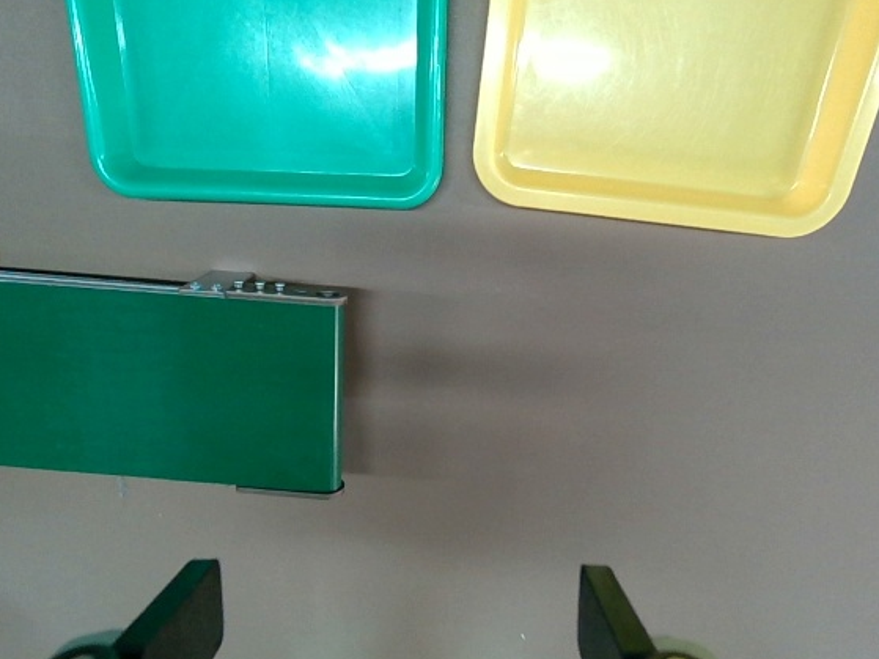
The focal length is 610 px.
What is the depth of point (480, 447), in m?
0.528
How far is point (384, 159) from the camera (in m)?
0.447
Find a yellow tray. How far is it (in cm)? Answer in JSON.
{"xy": [698, 103], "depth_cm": 42.6}
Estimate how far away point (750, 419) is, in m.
0.509
